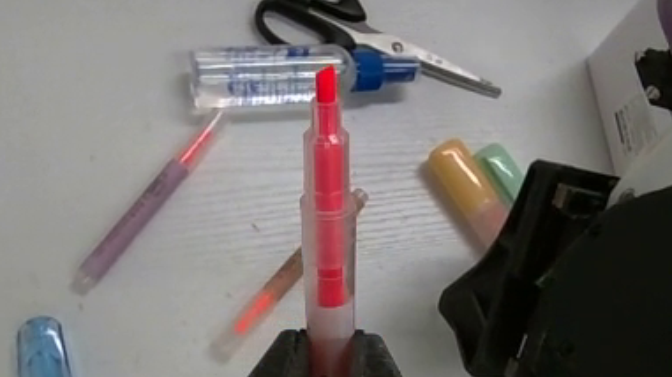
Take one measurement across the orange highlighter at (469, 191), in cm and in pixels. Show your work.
Real size ≈ 2.5 cm
Endpoints: (451, 204), (488, 179)
Size in the image = √((488 − 451)² + (204 − 179)²) = 45 px
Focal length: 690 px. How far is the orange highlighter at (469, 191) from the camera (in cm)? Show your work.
Depth = focal length × real size / size in the image = 690 × 2.5 / 45 = 38.3 cm
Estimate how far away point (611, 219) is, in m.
0.19
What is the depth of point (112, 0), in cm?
38.7
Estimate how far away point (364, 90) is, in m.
0.40
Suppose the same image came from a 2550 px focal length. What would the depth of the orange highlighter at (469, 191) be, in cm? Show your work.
Depth = focal length × real size / size in the image = 2550 × 2.5 / 45 = 141.7 cm
